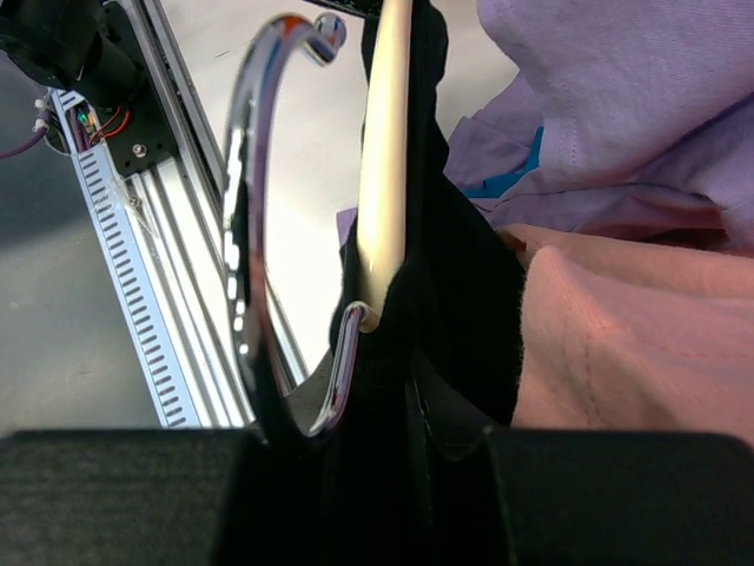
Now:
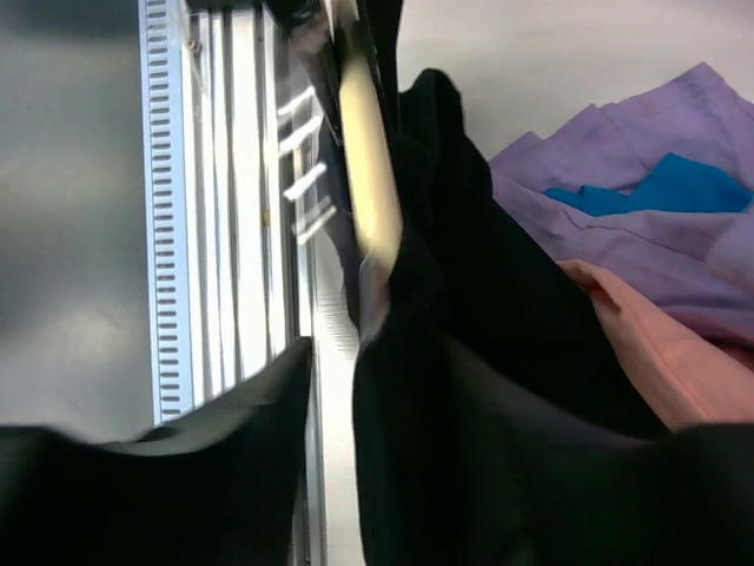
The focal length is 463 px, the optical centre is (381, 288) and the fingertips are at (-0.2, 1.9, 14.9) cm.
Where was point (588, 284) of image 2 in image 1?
[514, 244]
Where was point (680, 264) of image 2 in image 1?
[569, 200]
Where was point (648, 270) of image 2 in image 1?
[551, 216]
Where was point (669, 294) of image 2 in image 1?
[571, 224]
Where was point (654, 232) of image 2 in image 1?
[541, 186]
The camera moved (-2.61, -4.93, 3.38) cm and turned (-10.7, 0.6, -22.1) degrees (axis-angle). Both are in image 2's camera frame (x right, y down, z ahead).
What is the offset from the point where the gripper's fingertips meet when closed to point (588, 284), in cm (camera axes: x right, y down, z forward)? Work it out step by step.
Match in image 1: (514, 244)
Lens distortion: small
Without the rotation = (514, 244) rotated by (10.7, -0.6, 22.1) degrees = (536, 211)
Parallax in y = 211 - 284 = -73 px
Pixels from centre = 211 - 288 = -77 px
Depth = (focal length · move down - pixels from centre · move ahead) / parallax = (463 · (-4.93) - (-77) · 3.38) / (-73) = (-2282.59 - (-260.26)) / (-73) = -2022.33 / (-73) = 27.7 cm
Right of the camera = (x - centre x) · depth / focal length = (588 - 381) · 27.7 / 463 = 12.4 cm
Down from the camera = (y - centre y) · depth / focal length = (284 - 288) · 27.7 / 463 = -0.2 cm
Offset = (right, down, depth) - fingertips = (12.4, -0.2, 27.7) - (-0.2, 1.9, 14.9) = (12.6, -2.1, 12.8) cm
Would the fingertips close on that exact spot? no
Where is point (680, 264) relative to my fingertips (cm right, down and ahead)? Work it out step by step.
Match in image 1: (569, 200)
Lens distortion: small
Without the rotation = (569, 200) rotated by (10.7, -0.6, 22.1) degrees = (607, 190)
Parallax in y = 190 - 264 = -74 px
Pixels from centre = 190 - 288 = -98 px
Depth = (focal length · move down - pixels from centre · move ahead) / parallax = (463 · (-4.93) - (-98) · 3.38) / (-74) = (-2282.59 - (-331.24)) / (-74) = -1951.35 / (-74) = 26.4 cm
Right of the camera ≈ 17.3 cm
Down from the camera ≈ -1.3 cm
Offset = (right, down, depth) - fingertips = (17.3, -1.3, 26.4) - (-0.2, 1.9, 14.9) = (17.5, -3.2, 11.5) cm
Would the fingertips close on that exact spot? no
